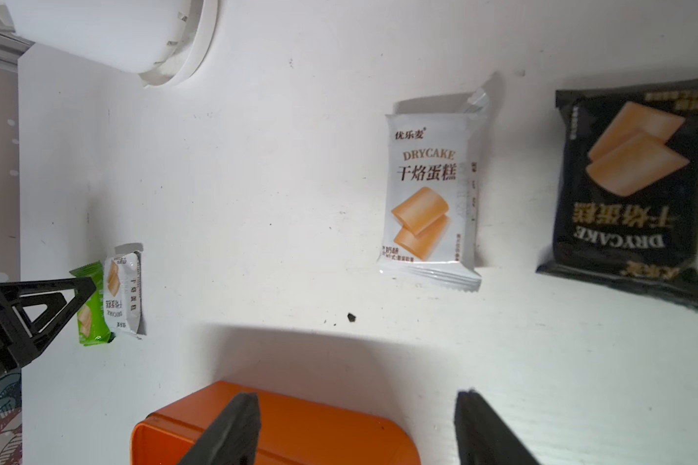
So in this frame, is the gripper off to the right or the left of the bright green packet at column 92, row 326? right
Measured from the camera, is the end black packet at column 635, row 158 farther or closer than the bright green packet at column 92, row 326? closer
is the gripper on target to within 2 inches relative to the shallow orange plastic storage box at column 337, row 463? nope
